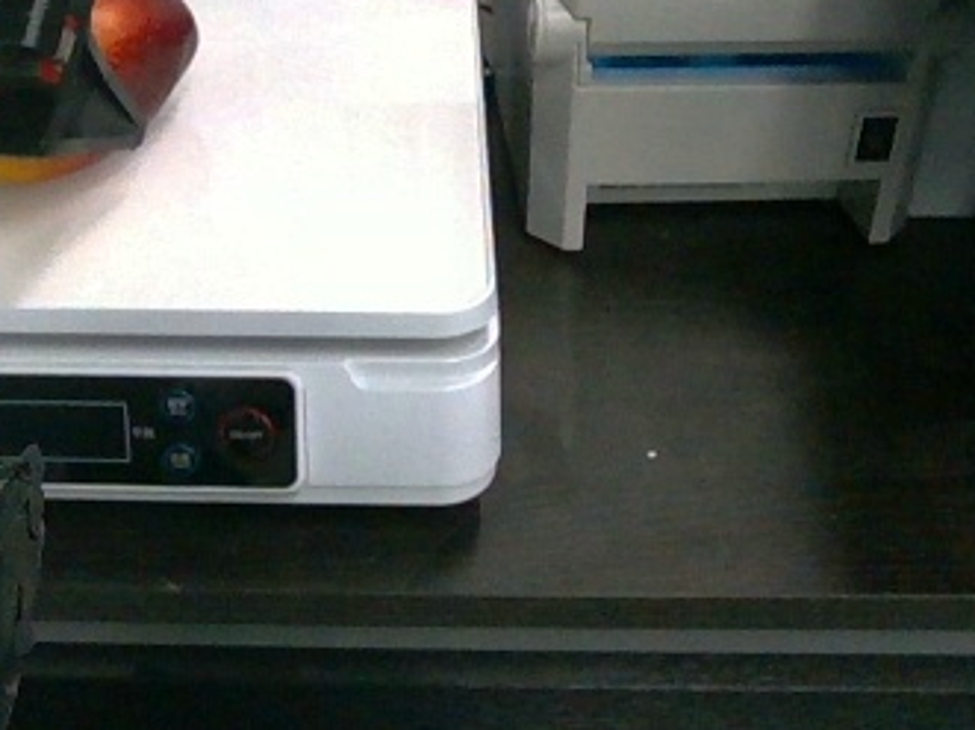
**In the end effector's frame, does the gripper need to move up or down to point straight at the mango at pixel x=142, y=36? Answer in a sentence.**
Move down.

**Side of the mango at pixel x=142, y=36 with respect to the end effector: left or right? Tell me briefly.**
Left.

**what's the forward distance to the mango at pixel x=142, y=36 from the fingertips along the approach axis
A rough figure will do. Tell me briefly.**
Approximately 32 cm.

